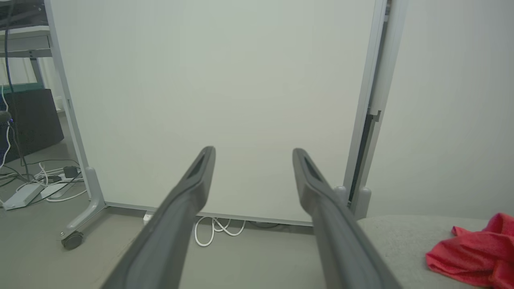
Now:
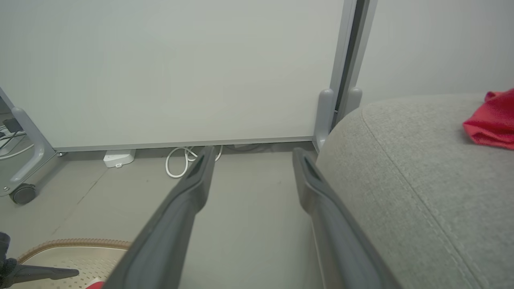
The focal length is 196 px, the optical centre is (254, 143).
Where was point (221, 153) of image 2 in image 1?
[244, 227]
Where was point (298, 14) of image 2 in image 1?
[319, 133]
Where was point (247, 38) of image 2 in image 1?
[280, 144]
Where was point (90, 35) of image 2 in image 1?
[166, 129]
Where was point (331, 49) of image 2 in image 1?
[344, 157]
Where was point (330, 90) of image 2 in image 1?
[343, 187]
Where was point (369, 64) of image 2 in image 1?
[376, 170]
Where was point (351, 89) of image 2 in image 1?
[362, 188]
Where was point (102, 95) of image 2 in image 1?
[160, 169]
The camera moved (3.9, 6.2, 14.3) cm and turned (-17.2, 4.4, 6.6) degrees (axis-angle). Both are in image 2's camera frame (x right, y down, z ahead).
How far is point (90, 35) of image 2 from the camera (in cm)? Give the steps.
In image 1: (166, 129)
Lens distortion: too large to triangulate
Depth by eye ≈ 46.1 cm
